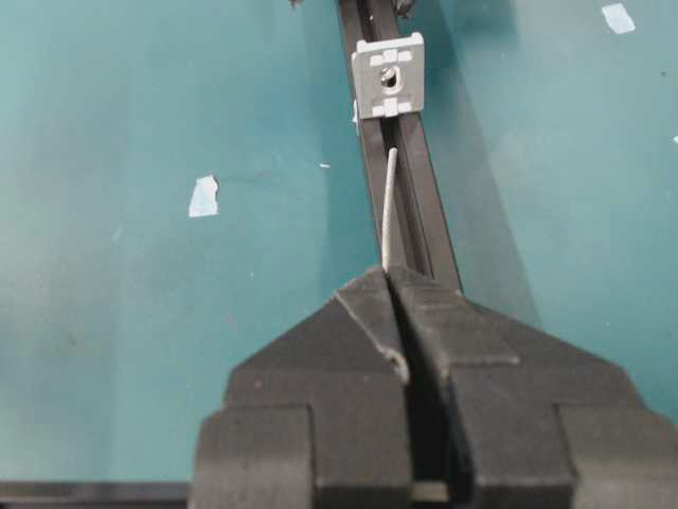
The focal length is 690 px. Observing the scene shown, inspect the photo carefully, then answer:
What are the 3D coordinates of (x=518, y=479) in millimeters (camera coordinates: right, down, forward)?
(19, 22, 70)

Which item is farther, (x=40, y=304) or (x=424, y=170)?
(x=40, y=304)

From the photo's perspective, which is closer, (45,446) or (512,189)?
(45,446)

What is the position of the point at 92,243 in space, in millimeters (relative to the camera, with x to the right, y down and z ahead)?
(-88, -8, 250)

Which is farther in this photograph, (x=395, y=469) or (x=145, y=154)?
(x=145, y=154)

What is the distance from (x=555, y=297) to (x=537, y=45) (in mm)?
124

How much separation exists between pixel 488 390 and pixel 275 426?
0.086ft

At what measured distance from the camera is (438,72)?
0.28 meters

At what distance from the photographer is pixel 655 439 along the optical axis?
0.244 ft

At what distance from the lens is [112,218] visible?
0.26 meters

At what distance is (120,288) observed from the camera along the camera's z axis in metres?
0.24

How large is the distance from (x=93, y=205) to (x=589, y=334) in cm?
18.2

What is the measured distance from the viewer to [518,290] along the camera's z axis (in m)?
0.22

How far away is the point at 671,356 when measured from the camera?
0.679 feet

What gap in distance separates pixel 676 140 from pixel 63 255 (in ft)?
0.75

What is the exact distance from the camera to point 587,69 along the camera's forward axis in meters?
0.28

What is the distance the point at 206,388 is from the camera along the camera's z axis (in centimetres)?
21.5

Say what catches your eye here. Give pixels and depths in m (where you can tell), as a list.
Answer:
- black rail [417,217]: 0.199 m
- wire [389,207]
- metal fitting [389,77]: 0.208 m
